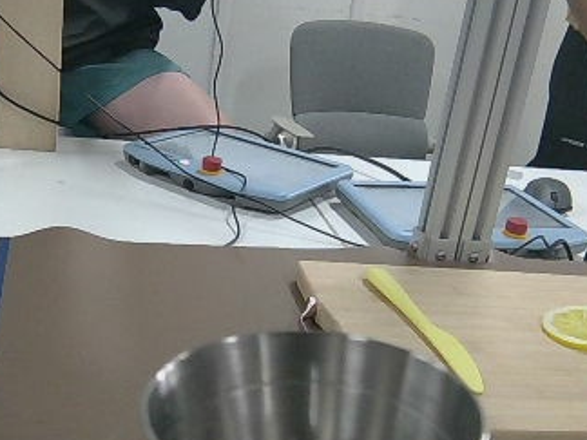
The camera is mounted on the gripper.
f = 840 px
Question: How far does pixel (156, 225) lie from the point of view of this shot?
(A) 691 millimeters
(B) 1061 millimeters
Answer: B

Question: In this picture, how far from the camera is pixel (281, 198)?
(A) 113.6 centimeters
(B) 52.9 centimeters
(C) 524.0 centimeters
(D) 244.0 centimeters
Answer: A

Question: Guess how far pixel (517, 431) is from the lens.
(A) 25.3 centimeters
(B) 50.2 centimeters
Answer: B

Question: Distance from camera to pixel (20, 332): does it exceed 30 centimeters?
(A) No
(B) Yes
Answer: B

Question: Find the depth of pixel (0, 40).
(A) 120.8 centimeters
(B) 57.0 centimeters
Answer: A

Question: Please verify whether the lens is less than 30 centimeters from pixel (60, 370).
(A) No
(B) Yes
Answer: A

